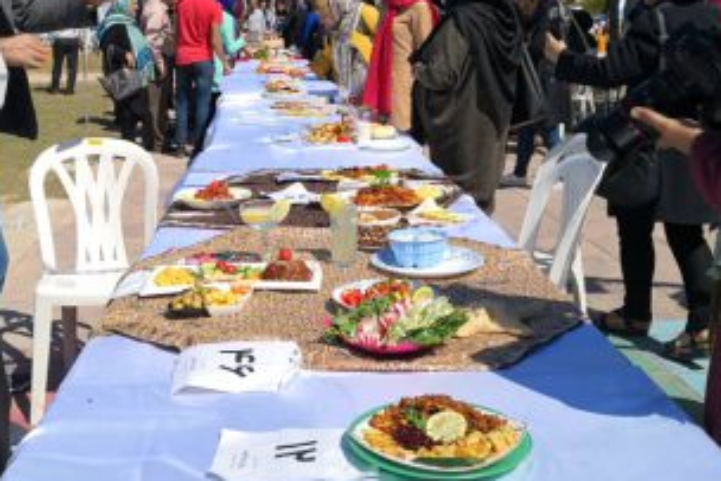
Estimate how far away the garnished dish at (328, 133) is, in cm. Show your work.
Opposite edges: (307, 133), (356, 131)
Physical size ≈ 25.7 cm
Size in pixels = sqrt((356 - 307)^2 + (133 - 131)^2) = 49 px
Focal length ≈ 910 px
Distance from the camera = focal length * physical size / size in pixels = 910 * 25.7 / 49 = 477.3 cm
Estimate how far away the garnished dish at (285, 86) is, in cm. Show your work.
Opposite edges: (264, 85), (301, 87)
Physical size ≈ 30.4 cm
Size in pixels = sqrt((301 - 264)^2 + (87 - 85)^2) = 37 px
Distance from the camera = focal length * physical size / size in pixels = 910 * 30.4 / 37 = 747.7 cm
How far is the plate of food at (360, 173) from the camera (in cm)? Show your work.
Opposite edges: (324, 176), (398, 172)
Physical size ≈ 30.2 cm
Size in pixels = sqrt((398 - 324)^2 + (176 - 172)^2) = 74 px
Distance from the camera = focal length * physical size / size in pixels = 910 * 30.2 / 74 = 371.4 cm
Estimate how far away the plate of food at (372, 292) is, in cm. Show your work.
Opposite edges: (331, 299), (411, 284)
Physical size ≈ 19.2 cm
Size in pixels = sqrt((411 - 331)^2 + (299 - 284)^2) = 81 px
Distance from the camera = focal length * physical size / size in pixels = 910 * 19.2 / 81 = 215.7 cm
